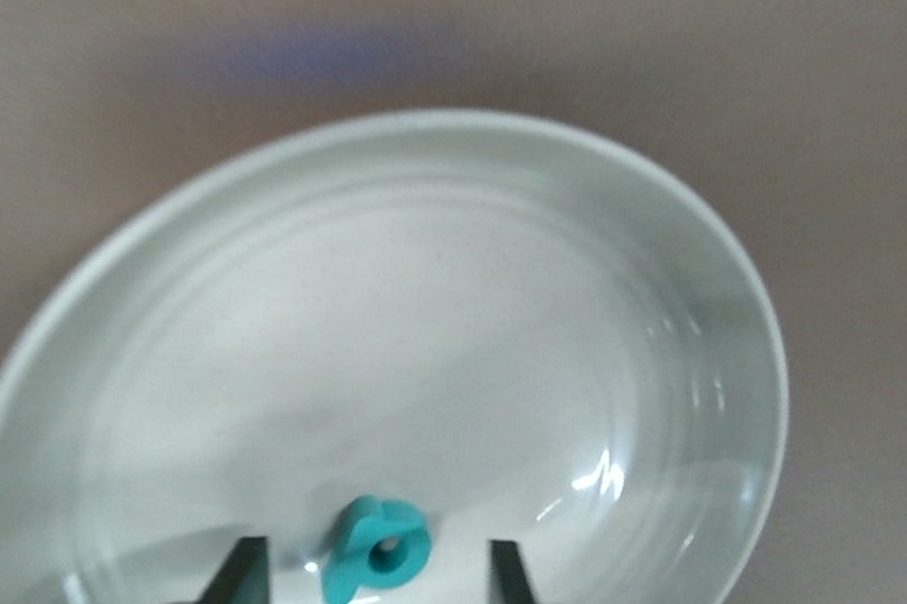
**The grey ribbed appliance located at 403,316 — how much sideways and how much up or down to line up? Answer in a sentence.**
I don't see the grey ribbed appliance anywhere in the frame.

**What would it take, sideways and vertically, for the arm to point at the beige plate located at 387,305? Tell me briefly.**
0.1 inches right and 2.7 inches up, then it's aligned.

